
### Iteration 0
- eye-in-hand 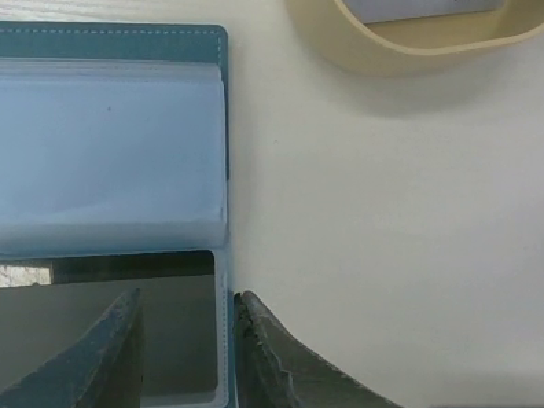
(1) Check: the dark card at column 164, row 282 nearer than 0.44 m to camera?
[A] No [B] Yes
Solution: [B] Yes

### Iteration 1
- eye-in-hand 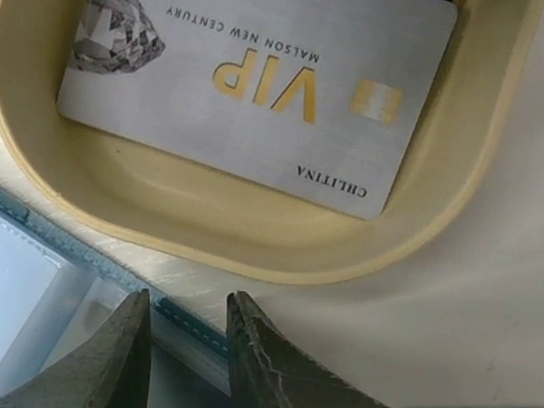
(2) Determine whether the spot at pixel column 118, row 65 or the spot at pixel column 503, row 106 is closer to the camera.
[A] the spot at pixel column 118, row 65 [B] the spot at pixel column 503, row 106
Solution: [B] the spot at pixel column 503, row 106
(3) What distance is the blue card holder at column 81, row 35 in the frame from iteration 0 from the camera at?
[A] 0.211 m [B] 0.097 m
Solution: [A] 0.211 m

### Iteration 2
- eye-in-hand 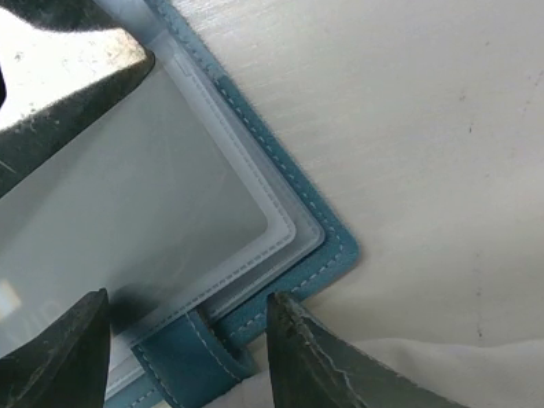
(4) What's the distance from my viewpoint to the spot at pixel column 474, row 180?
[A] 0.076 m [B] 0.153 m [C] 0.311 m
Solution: [B] 0.153 m

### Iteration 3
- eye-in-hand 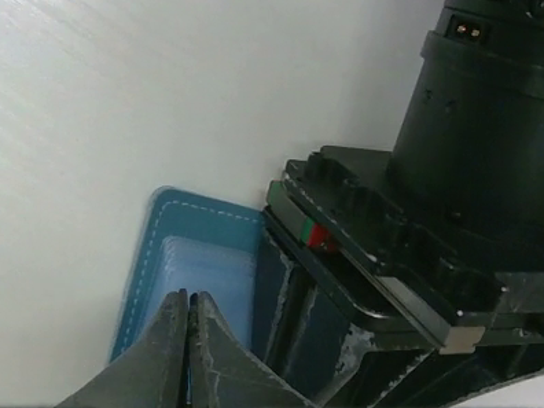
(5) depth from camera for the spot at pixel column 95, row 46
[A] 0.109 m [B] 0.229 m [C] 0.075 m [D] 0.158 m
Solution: [D] 0.158 m
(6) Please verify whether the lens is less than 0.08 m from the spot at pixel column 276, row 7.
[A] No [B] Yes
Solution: [A] No
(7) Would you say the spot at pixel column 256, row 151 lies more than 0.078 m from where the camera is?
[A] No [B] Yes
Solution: [B] Yes
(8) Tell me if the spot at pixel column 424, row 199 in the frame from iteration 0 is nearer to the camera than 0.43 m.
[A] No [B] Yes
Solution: [B] Yes
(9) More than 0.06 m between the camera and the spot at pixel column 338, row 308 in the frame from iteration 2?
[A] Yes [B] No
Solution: [A] Yes
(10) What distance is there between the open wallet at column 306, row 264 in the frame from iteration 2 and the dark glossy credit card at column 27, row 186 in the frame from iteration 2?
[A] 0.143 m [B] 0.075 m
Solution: [B] 0.075 m
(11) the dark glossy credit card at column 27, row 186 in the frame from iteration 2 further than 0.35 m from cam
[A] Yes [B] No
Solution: [B] No
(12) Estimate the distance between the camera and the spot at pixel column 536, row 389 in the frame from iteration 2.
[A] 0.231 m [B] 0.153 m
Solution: [B] 0.153 m
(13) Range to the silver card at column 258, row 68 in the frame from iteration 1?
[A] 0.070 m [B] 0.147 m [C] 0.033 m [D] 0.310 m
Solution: [B] 0.147 m
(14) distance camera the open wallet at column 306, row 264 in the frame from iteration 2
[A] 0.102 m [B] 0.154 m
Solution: [B] 0.154 m
